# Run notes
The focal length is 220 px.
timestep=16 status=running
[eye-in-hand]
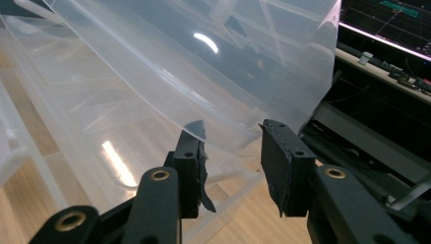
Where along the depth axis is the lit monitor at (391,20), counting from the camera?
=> The lit monitor at (391,20) appears at a camera distance of 1.22 m.
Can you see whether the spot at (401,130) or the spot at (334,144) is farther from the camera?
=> In terms of distance to the camera, between the spot at (401,130) and the spot at (334,144) the larger belongs to the spot at (334,144).
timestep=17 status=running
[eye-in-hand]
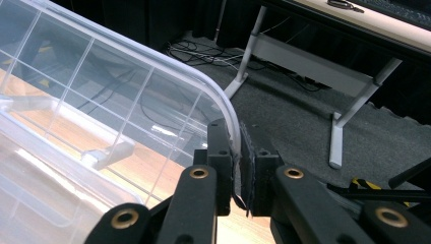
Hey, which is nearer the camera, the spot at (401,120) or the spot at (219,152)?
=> Of the spot at (401,120) and the spot at (219,152), the lower depth value goes to the spot at (219,152).
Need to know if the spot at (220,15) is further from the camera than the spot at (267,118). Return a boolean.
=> True
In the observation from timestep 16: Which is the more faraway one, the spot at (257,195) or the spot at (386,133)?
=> Of the spot at (257,195) and the spot at (386,133), the camera is farther from the spot at (386,133).
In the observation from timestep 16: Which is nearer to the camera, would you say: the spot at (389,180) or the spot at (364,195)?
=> Between the spot at (389,180) and the spot at (364,195), the one that comes first in depth is the spot at (364,195).
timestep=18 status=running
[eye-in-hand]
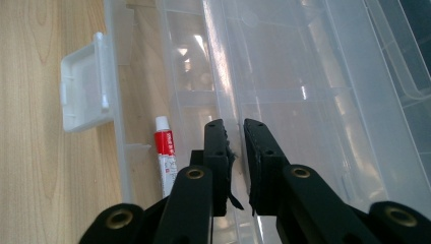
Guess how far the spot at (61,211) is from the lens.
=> The estimated depth of the spot at (61,211) from the camera is 0.21 m.
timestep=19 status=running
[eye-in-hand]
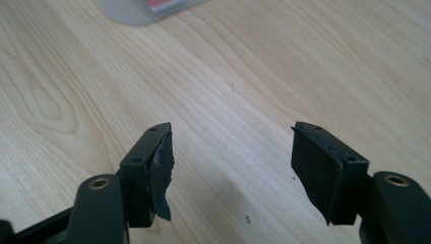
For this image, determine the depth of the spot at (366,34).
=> Looking through the camera, the spot at (366,34) is about 0.22 m away.
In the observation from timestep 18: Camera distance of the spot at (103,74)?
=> In camera coordinates, the spot at (103,74) has a depth of 0.16 m.
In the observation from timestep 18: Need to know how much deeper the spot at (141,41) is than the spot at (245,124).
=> The spot at (141,41) is more remote from the camera than the spot at (245,124) by 0.18 m.
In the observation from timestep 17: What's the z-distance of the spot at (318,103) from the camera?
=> The distance from the camera to the spot at (318,103) is 1.66 m.
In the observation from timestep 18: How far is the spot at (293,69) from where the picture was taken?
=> The camera sees the spot at (293,69) at a depth of 0.23 m.
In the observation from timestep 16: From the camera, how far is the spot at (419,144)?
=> From the lens, the spot at (419,144) is about 1.55 m away.
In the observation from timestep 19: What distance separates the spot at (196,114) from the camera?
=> The distance between the lens and the spot at (196,114) is 0.15 m.
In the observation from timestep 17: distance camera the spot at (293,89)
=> The spot at (293,89) is at a depth of 1.72 m.
